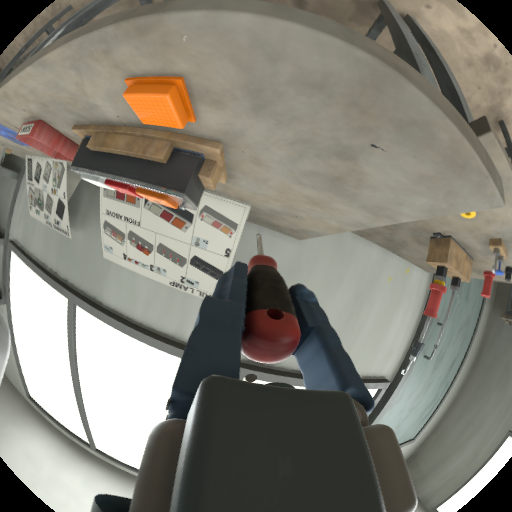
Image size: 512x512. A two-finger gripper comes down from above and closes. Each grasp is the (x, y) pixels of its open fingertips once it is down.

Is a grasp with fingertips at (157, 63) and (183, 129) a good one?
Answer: Yes

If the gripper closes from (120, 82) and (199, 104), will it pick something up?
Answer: Yes

